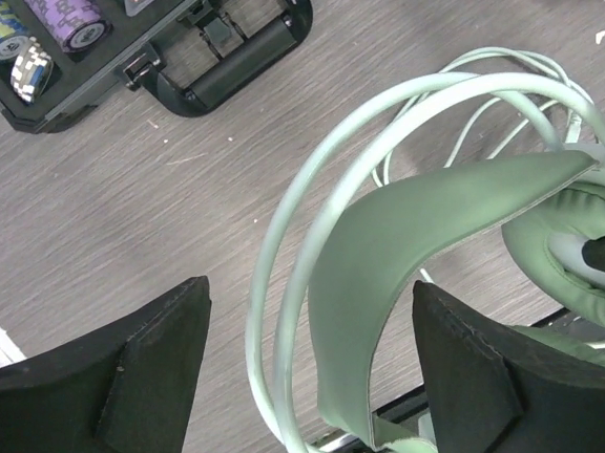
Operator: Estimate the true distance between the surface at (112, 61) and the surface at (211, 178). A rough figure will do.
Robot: About 5 in apart.
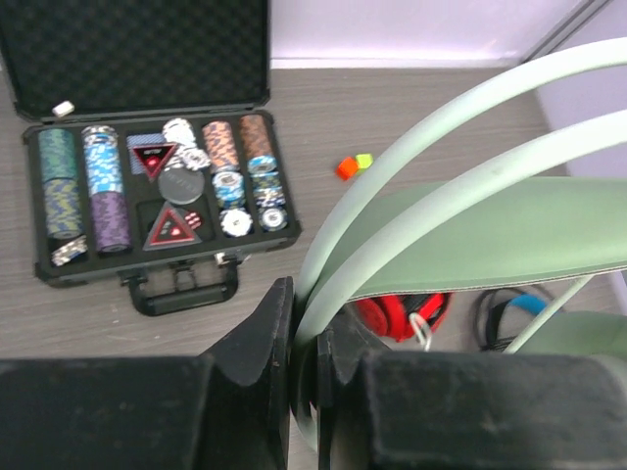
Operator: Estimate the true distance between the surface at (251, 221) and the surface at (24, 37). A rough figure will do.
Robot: About 14 in apart.
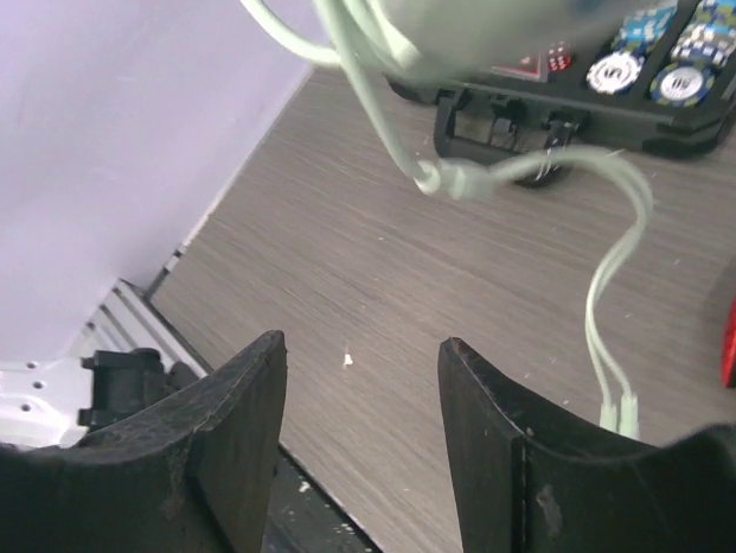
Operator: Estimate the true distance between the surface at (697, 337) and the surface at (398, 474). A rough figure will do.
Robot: About 10 in apart.
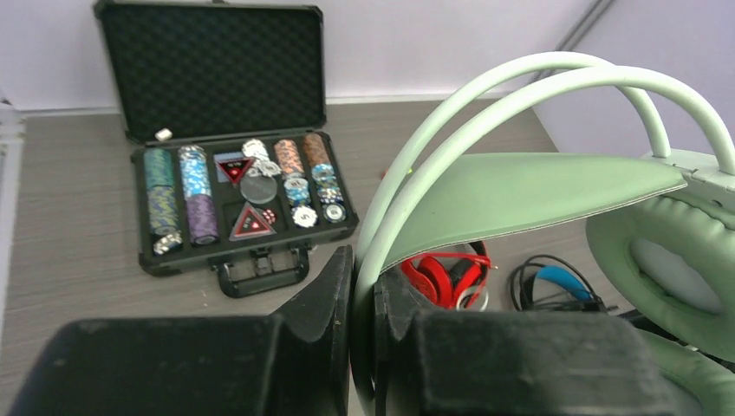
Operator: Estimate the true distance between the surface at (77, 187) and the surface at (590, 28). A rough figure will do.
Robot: About 43 in apart.
